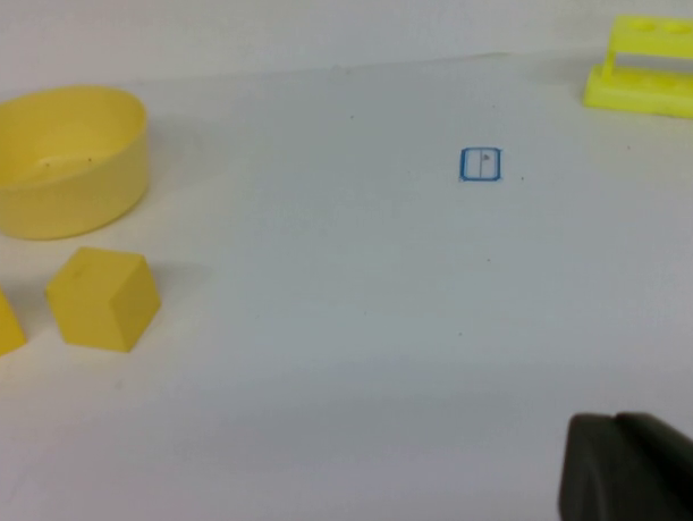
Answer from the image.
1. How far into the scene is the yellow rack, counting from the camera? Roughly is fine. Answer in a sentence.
The yellow rack lies at roughly 525 mm from the camera.
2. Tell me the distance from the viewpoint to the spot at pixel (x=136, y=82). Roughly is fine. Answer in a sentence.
The camera depth at the spot at pixel (x=136, y=82) is 608 mm.
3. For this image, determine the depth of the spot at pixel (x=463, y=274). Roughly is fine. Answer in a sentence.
Along the camera's viewing axis, the spot at pixel (x=463, y=274) is 392 mm out.
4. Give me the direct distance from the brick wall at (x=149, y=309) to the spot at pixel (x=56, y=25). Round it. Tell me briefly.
I can't see the brick wall here.
